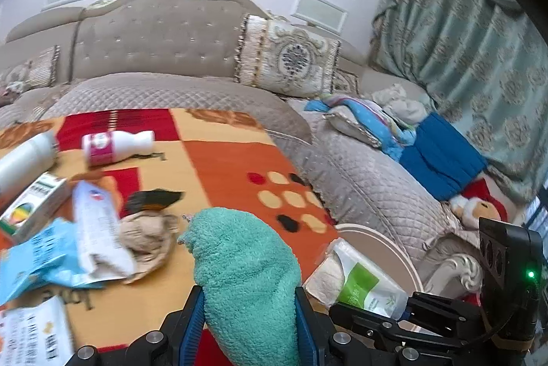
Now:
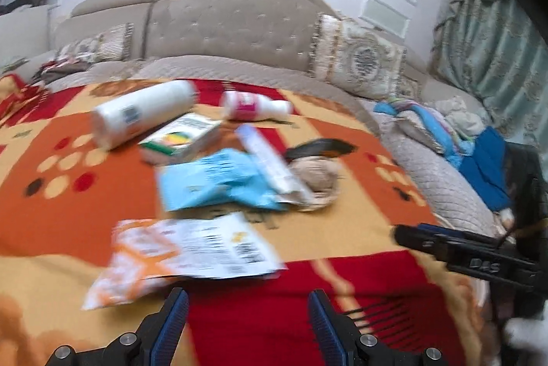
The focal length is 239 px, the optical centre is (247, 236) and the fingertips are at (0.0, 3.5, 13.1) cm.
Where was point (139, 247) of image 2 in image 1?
out of view
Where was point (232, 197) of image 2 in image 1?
[49, 281]
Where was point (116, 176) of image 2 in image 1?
out of view
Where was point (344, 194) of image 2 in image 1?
[180, 250]
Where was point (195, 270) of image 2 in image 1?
out of view
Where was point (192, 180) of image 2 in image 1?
[23, 265]
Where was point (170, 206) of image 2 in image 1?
out of view
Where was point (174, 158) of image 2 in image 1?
[16, 238]
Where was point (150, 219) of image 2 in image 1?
out of view
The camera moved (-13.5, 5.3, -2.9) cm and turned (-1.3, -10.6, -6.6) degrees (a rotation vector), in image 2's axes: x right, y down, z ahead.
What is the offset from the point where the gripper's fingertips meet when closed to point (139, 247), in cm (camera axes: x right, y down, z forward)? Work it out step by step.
Same point in image 1: out of view, so can't triangulate
Depth by eye: about 13.7 cm
Right of the camera: about -6.7 cm
Down from the camera: about 0.7 cm
Offset = (right, down, depth) - fingertips = (-6.7, 0.7, 13.7) - (0.0, 3.5, 13.1) = (-6.7, -2.8, 0.6) cm
Between the fingers? no
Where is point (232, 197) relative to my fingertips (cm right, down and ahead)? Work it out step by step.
Same point in image 1: (49, 281)
Lens distortion: too large to triangulate
Depth by eye: about 21.7 cm
Right of the camera = (x - centre x) * depth / focal length = (232 - 247) * 21.7 / 239 = -1.4 cm
Down from the camera = (y - centre y) * depth / focal length = (197 - 236) * 21.7 / 239 = -3.5 cm
Offset = (right, down, depth) - fingertips = (-1.4, -3.5, 21.7) - (0.0, 3.5, 13.1) = (-1.4, -7.0, 8.6) cm
Between the fingers? no
